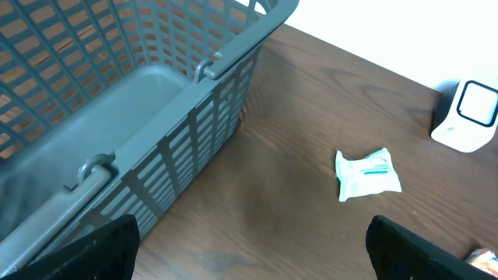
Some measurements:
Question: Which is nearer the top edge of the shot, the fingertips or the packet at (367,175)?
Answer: The packet at (367,175) is closer to the top edge than the fingertips.

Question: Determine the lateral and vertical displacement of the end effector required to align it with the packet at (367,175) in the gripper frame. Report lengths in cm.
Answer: Shift 20.1 centimeters to the right and 17.2 centimeters down.

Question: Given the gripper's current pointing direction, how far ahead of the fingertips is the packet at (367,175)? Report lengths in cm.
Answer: Around 29.2 centimeters forward.

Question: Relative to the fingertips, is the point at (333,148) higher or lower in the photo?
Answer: In the photo, the point at (333,148) appears higher than the fingertips.

